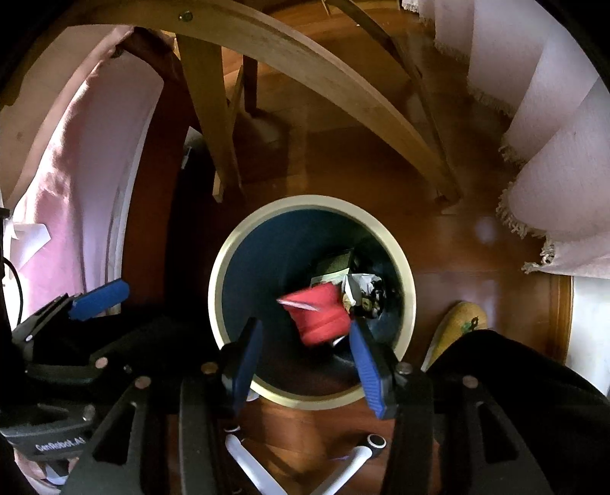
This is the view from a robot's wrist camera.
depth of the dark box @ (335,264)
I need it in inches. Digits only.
16.3
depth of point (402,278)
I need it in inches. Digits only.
8.1
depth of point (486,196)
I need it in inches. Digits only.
15.2
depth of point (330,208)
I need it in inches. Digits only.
9.5
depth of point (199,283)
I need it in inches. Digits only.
23.6
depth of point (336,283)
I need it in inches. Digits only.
15.3
